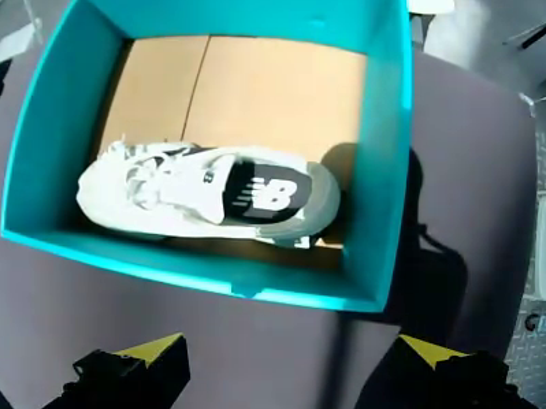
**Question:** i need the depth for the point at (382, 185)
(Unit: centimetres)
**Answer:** Estimated at 21.7 cm.

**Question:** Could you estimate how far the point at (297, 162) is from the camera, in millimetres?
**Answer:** Looks like 237 mm.

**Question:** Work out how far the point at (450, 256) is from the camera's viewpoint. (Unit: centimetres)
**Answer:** 31.7 cm, roughly.

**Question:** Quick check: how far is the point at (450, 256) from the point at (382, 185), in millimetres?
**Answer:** About 191 mm, straight-line.

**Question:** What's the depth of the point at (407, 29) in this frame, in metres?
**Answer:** Roughly 0.197 m.

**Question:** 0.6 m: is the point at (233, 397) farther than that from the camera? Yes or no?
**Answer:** No.

